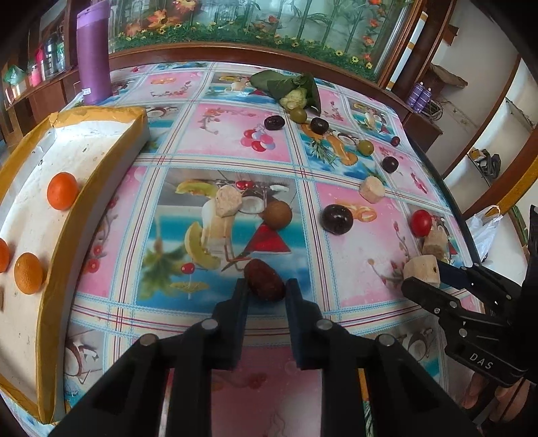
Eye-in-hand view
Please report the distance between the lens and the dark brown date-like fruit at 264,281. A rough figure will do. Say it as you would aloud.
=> Five inches
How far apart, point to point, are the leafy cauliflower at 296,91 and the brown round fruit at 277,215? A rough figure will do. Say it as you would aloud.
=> Nine inches
